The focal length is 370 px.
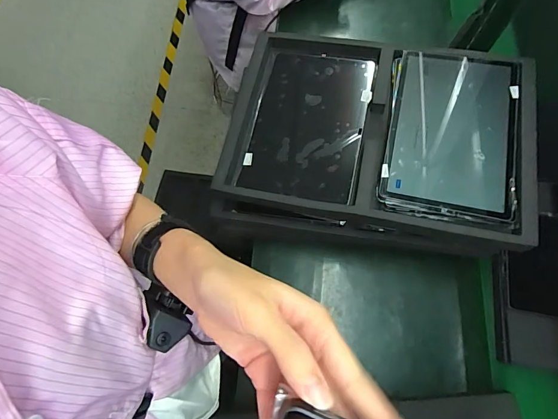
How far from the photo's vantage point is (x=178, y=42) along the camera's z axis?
182.2 centimetres

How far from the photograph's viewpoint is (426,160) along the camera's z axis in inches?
40.77

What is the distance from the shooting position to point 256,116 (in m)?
0.586

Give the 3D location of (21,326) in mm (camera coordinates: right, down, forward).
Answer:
(-139, 63, 201)

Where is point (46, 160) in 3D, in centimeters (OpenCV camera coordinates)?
(-13.7, -2.9, 21.5)

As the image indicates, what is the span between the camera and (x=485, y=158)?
0.938 metres

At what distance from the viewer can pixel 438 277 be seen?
62.6cm

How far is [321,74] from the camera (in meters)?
0.594

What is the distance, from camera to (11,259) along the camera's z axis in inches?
8.01

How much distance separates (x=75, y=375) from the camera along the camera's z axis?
23.3 cm

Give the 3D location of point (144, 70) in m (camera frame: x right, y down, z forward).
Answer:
(-0.688, -0.716, 1.852)

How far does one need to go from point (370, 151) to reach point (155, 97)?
59.15 inches

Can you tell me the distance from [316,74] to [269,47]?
9.9cm

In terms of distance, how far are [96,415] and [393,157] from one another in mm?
442

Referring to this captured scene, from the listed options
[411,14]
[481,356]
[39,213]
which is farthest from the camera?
[411,14]

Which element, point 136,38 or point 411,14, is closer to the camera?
point 411,14

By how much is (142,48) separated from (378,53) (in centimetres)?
170.1

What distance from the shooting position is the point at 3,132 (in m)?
0.201

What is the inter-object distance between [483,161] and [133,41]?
182.5cm

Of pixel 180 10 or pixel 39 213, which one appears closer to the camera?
pixel 39 213

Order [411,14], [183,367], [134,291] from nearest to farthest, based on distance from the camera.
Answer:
[134,291] → [183,367] → [411,14]

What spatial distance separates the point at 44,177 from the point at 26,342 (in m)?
0.091
